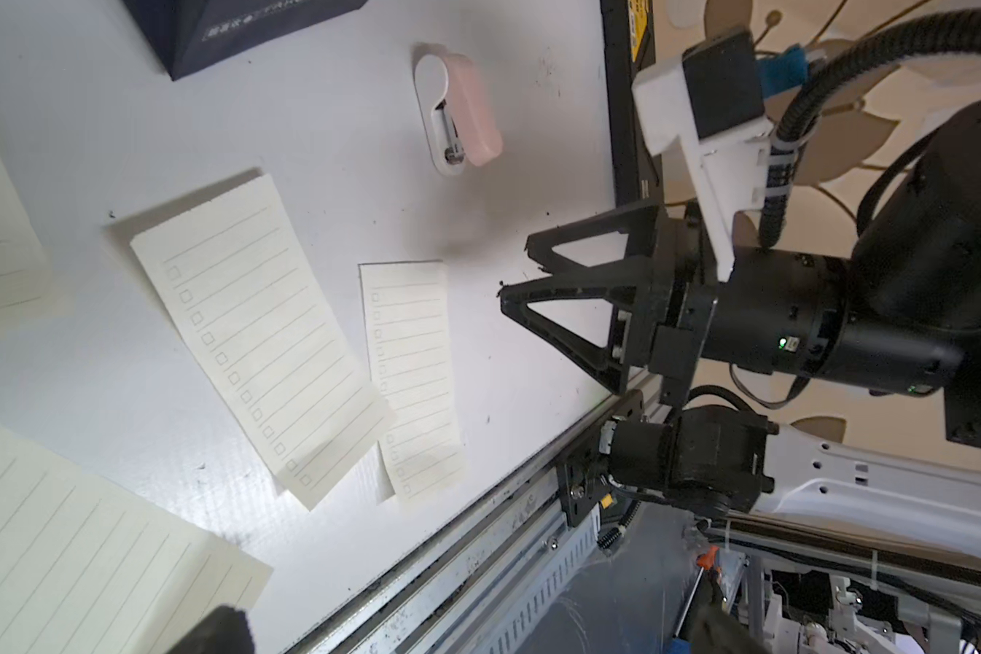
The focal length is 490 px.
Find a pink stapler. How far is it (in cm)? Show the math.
Location: (460, 125)
Edges: (422, 120), (488, 98)
Span in the image = √((488 - 422)² + (120 - 98)²) = 70 px
Actual span ≈ 4.2 cm
Distance = focal length × actual span / span in the image = 490 × 4.2 / 70 = 29.4 cm
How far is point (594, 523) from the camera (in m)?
0.492
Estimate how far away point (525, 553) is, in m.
0.396
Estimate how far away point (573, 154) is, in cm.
45.8
